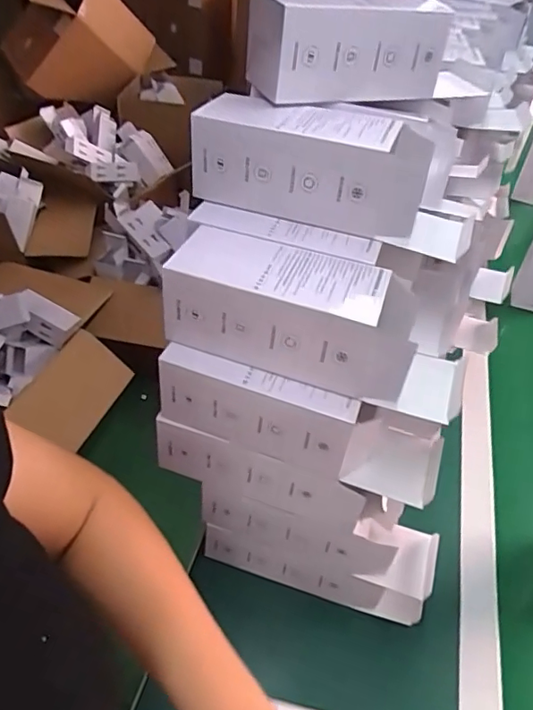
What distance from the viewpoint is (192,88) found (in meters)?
2.459

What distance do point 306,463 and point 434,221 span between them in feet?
0.808

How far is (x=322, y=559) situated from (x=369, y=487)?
0.135m

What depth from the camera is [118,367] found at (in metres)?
1.469

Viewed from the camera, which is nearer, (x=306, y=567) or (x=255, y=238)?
(x=255, y=238)

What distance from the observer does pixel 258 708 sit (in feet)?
1.021

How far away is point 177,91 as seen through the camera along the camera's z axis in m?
2.480

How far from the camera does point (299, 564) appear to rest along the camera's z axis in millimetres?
540

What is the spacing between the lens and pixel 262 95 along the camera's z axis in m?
0.462

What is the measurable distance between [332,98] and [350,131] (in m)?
0.060

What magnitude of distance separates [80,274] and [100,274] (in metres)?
0.059

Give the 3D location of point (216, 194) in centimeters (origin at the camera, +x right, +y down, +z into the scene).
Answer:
(-4.3, -13.9, 45.7)

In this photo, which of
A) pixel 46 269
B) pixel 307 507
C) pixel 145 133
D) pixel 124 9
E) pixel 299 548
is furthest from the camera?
pixel 124 9

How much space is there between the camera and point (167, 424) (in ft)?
1.532

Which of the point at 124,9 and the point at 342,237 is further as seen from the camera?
the point at 124,9

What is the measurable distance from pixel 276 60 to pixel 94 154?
173.1 cm

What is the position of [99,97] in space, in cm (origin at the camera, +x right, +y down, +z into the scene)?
(-76.1, -117.3, 241.1)

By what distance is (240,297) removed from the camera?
383 mm

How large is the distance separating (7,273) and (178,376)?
1.421 m

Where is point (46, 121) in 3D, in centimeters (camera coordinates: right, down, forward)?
(-83.6, -88.6, 200.2)

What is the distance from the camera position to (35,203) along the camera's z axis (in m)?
1.682

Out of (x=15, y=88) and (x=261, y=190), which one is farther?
(x=15, y=88)

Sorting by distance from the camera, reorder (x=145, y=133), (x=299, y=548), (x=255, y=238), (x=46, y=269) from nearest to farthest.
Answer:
(x=255, y=238) < (x=299, y=548) < (x=46, y=269) < (x=145, y=133)
